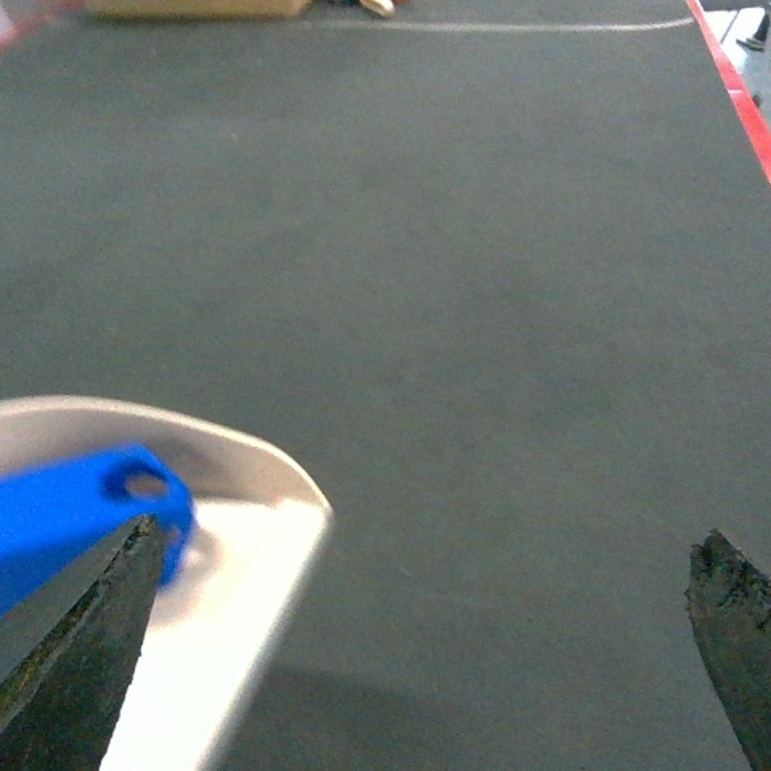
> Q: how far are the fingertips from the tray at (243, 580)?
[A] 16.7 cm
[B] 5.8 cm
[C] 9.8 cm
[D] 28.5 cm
A
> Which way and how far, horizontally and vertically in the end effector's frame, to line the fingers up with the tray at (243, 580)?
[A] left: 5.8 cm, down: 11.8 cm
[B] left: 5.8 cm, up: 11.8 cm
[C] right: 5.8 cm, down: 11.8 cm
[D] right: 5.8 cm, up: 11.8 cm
A
